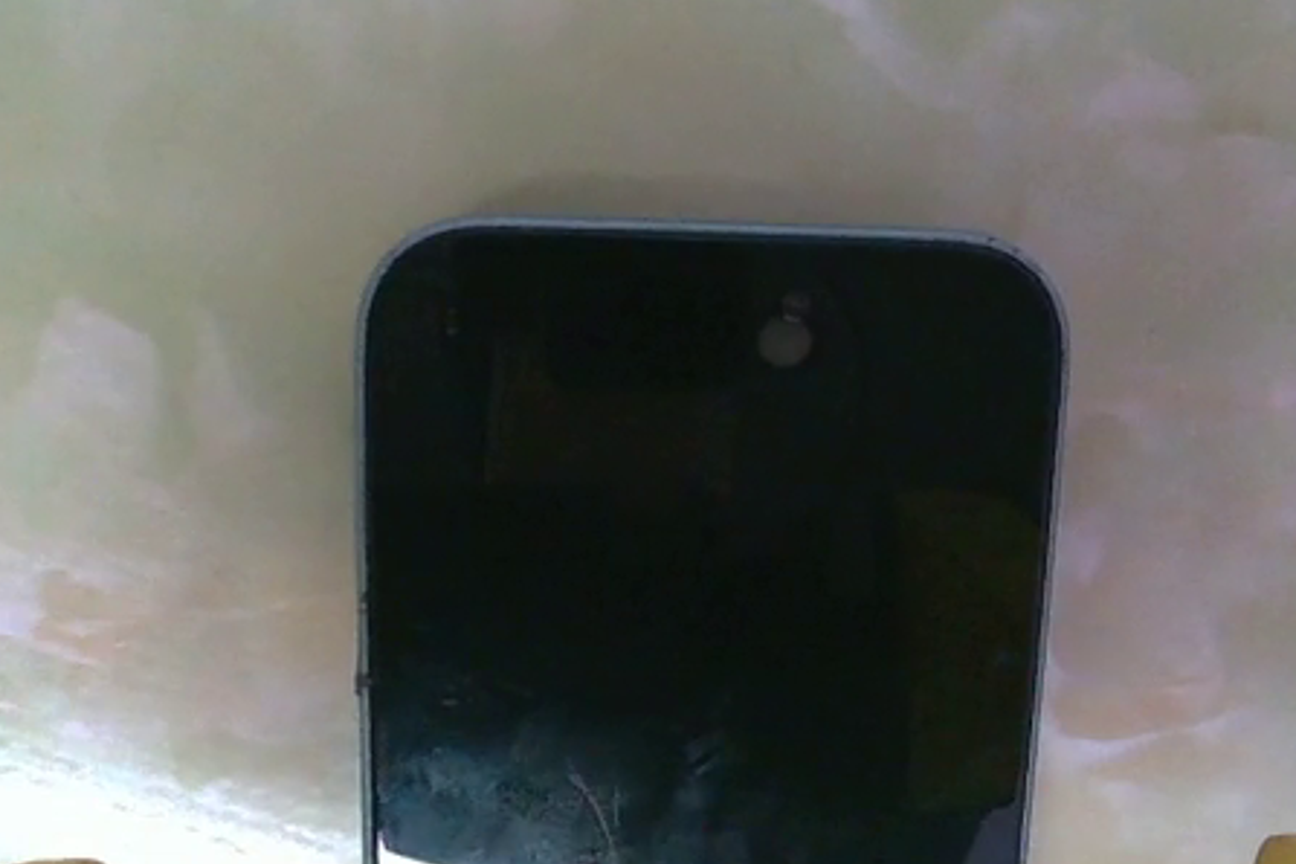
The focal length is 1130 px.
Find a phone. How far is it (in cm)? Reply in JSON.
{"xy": [708, 723], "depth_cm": 12.1}
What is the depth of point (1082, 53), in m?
0.121
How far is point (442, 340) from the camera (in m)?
0.112
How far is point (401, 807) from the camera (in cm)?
12.1
